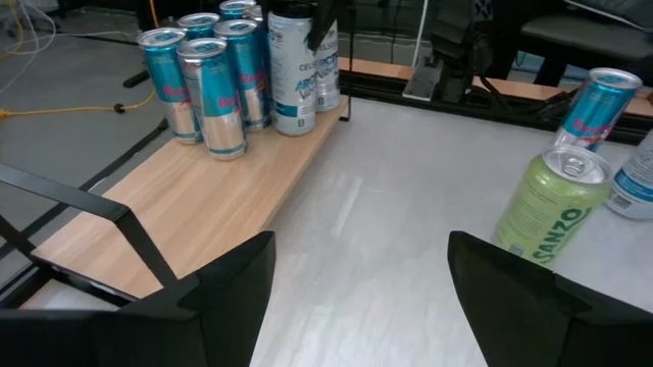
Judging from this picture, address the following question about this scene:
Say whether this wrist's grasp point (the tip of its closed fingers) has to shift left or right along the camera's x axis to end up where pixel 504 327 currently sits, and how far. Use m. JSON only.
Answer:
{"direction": "right", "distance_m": 0.031}

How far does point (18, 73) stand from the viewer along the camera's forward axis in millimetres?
2723

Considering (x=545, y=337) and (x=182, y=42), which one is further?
(x=182, y=42)

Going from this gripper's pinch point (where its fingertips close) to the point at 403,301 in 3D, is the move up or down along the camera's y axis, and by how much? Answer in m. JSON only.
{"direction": "down", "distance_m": 0.093}

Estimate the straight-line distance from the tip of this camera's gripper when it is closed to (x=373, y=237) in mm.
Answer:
277

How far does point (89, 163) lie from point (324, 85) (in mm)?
1955

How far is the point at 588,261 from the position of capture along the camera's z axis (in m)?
0.35

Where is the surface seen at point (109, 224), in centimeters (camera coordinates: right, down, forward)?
(-22.2, 3.9, 33.0)

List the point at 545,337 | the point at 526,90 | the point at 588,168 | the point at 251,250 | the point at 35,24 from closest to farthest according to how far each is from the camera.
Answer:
the point at 545,337 → the point at 251,250 → the point at 588,168 → the point at 526,90 → the point at 35,24

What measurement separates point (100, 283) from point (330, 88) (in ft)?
1.16

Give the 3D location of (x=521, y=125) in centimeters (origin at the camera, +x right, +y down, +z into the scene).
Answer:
(31.8, -10.0, 54.3)

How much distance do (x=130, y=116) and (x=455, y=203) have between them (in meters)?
2.42

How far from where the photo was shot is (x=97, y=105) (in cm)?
235.2

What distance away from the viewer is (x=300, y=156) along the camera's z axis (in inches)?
16.23

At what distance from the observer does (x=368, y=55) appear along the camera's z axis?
326.5cm

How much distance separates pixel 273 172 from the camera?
0.39m

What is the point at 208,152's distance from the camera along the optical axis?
41.9cm

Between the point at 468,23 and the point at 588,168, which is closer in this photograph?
the point at 588,168

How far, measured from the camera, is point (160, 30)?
38.1 cm

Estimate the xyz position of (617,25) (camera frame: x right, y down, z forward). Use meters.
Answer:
(0.615, -0.343, 0.698)

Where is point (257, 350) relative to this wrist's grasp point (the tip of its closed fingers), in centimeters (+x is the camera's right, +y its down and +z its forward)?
(-7.4, 12.6, 18.1)

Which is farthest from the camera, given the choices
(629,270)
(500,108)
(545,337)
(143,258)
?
(500,108)

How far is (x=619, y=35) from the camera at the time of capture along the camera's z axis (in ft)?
2.20

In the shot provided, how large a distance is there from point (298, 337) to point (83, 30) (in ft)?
14.47

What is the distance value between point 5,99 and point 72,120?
2.369ft

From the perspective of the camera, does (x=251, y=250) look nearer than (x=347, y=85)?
Yes

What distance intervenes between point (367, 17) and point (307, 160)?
139.13 inches
